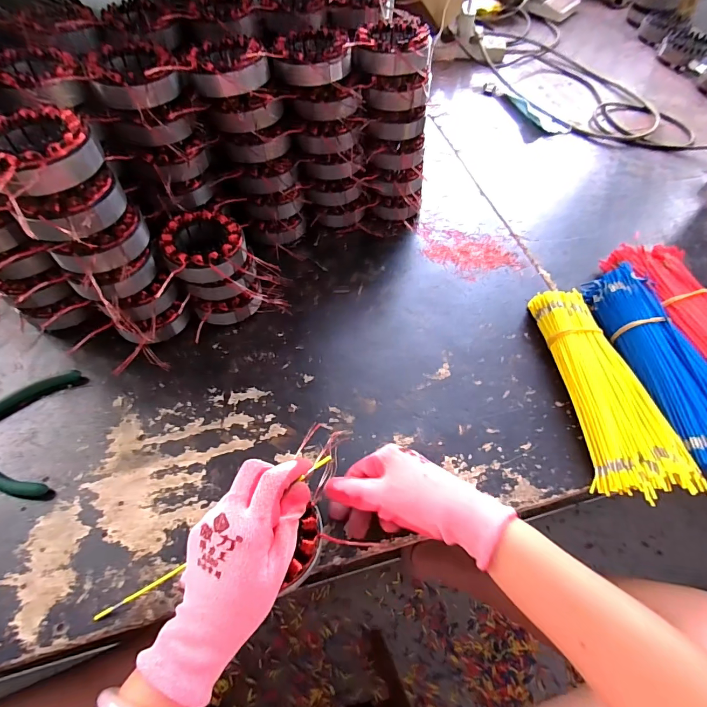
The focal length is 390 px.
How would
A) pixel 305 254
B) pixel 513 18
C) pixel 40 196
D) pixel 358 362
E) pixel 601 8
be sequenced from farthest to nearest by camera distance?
pixel 601 8 → pixel 513 18 → pixel 305 254 → pixel 358 362 → pixel 40 196

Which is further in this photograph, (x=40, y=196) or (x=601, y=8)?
(x=601, y=8)

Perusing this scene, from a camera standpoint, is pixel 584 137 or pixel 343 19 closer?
pixel 343 19

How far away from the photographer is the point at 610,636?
0.804 feet

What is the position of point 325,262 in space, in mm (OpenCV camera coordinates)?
(-40, -133, 569)

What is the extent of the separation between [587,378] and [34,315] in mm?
626

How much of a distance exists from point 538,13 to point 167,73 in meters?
1.13

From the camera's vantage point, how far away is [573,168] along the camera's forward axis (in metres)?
0.70

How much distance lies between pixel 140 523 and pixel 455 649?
717mm

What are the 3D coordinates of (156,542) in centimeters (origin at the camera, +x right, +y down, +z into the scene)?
(-17.8, 17.0, 35.3)

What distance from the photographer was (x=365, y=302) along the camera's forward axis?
52.1 cm

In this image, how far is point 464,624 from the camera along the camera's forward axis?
0.80 metres

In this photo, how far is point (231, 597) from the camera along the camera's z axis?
26.2 cm

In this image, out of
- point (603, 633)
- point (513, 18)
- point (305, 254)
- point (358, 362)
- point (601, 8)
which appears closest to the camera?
point (603, 633)

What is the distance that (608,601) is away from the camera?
0.25m

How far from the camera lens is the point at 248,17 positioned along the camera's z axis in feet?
1.57

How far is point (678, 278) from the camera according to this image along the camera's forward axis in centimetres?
50.3

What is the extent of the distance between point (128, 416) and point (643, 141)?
99.0 centimetres

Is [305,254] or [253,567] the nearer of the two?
[253,567]

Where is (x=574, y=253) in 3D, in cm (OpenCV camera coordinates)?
(32.4, -14.8, 57.6)

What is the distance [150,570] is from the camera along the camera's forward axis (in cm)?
33.9

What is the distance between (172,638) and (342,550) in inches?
5.71

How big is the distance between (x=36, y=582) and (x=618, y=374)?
59.0 centimetres
